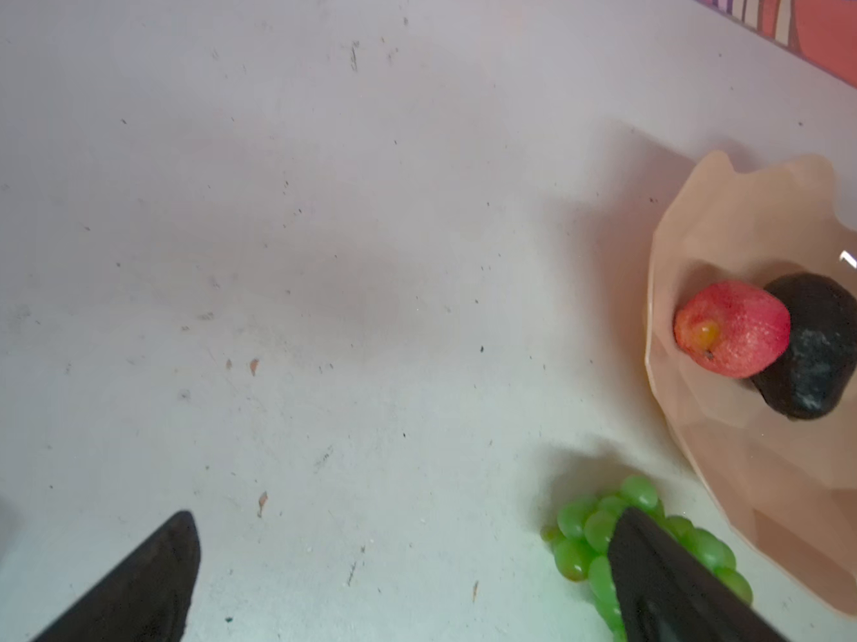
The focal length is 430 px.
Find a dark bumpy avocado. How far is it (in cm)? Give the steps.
Location: (804, 383)
Edge pixels: (801, 418), (822, 275)
Apparent size = √((822 - 801)² + (418 - 275)²) = 145 px
Real size ≈ 8.8 cm
Depth = focal length × real size / apparent size = 430 × 8.8 / 145 = 26.1 cm
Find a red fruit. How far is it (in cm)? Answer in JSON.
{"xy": [731, 326], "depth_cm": 26.8}
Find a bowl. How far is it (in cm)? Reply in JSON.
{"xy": [817, 487], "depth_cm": 28.2}
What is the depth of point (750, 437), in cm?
29.5
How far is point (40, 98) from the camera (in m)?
0.230
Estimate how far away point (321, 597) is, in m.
0.213
